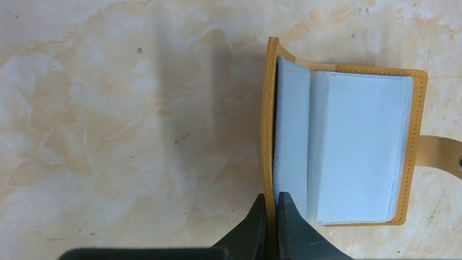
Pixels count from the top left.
Give the distance from the end effector fingertips to the card holder located at [354, 148]. Roughly is fine.
about 62 millimeters

